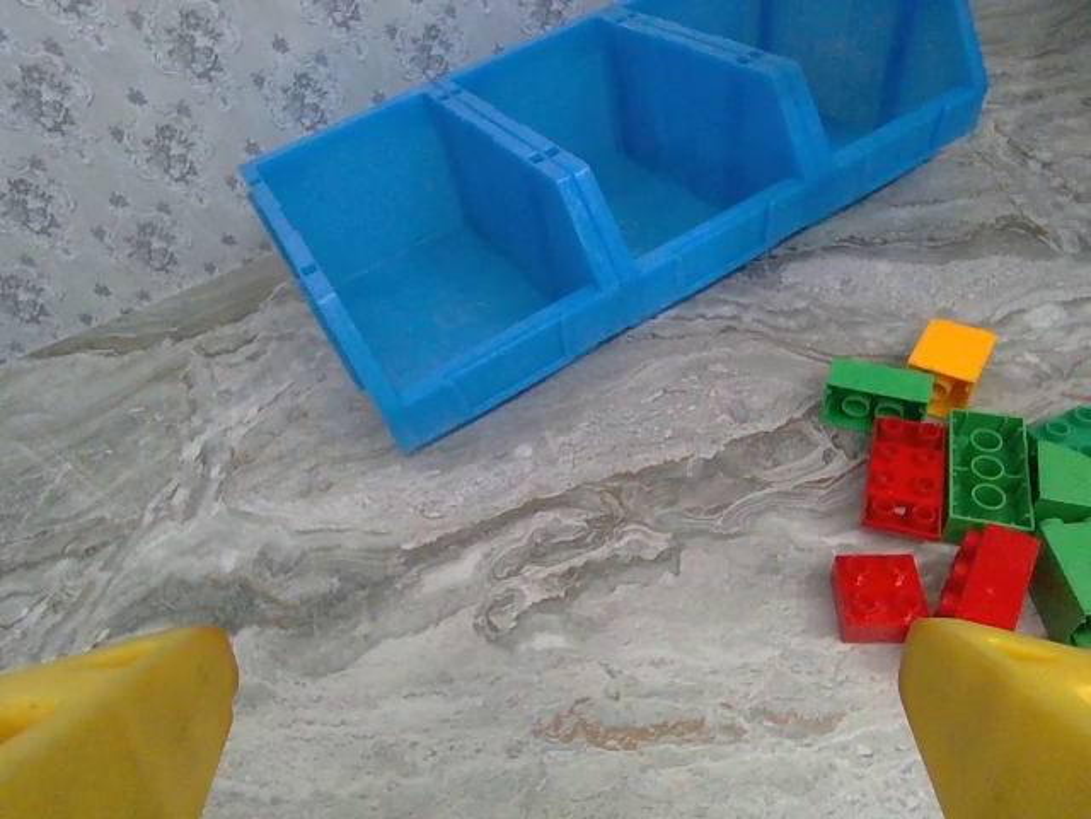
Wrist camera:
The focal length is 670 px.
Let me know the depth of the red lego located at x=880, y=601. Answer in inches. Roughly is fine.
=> Around 11 inches.
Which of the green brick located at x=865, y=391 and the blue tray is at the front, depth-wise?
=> The green brick is closest.
